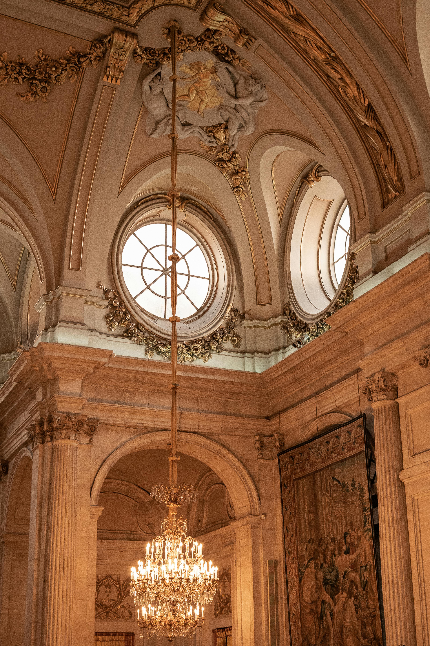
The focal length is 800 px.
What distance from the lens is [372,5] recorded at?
9414 mm

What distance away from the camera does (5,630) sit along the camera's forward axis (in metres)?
13.1

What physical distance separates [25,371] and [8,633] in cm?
446

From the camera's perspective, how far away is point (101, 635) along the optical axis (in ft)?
51.2

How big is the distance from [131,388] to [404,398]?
14.9 ft

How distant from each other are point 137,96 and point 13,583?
819 cm

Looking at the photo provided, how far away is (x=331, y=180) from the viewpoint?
12.9 meters

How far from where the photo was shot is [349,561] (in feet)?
34.8

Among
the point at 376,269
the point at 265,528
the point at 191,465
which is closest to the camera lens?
the point at 376,269

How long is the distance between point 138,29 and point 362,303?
4745mm

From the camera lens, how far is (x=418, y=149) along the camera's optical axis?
9820 mm

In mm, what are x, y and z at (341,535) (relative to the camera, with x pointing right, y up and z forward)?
(1728, -2888, 10883)

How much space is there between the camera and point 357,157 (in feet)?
35.8

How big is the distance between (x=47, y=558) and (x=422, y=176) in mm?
7018

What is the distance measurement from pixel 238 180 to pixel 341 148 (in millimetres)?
2391

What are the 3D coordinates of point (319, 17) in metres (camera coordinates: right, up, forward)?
(1.29, 3.74, 9.82)

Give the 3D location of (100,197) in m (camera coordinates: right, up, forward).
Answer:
(-1.77, 1.94, 12.39)

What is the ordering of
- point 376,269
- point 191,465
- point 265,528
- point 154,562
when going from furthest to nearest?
point 191,465
point 265,528
point 376,269
point 154,562

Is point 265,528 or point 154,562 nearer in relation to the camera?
point 154,562

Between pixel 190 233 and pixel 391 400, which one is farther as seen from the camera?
pixel 190 233

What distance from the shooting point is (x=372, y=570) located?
32.9 ft

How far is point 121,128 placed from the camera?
11953 millimetres

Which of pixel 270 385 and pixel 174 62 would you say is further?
pixel 270 385
